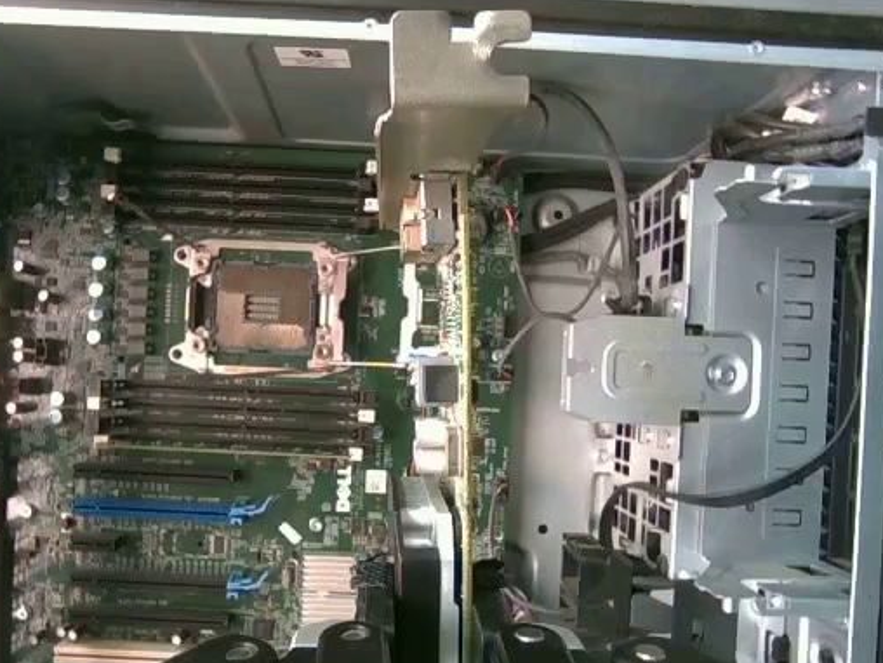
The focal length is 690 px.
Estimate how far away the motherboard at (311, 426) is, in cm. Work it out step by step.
Actual size ≈ 28.4 cm
Edge pixels: (9, 426), (508, 426)
Apparent size = 508 - 9 = 499 px
Depth = focal length · actual size / apparent size = 690 · 28.4 / 499 = 39.3 cm
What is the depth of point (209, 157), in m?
0.388
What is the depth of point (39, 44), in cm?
28.0
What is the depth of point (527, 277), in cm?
40.6
